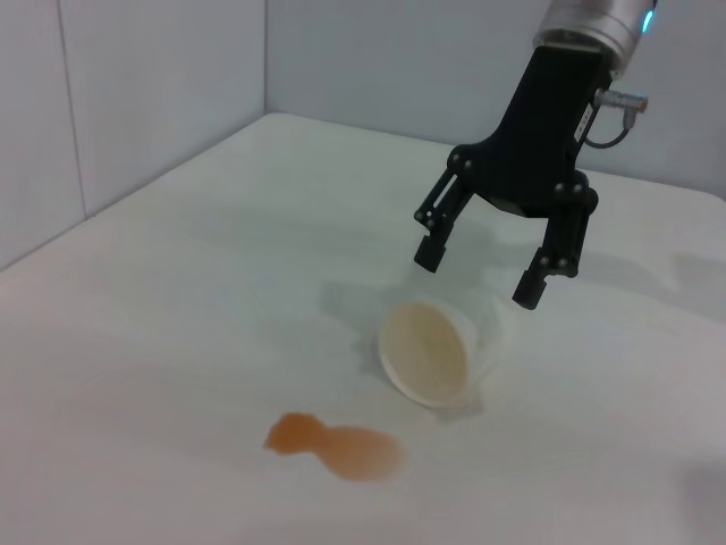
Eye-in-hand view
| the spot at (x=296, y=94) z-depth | 36.9 in |
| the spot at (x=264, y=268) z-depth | 23.4 in |
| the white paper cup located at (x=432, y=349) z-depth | 19.0 in |
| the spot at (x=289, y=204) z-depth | 28.0 in |
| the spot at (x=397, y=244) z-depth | 25.9 in |
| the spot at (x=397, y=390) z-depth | 18.6 in |
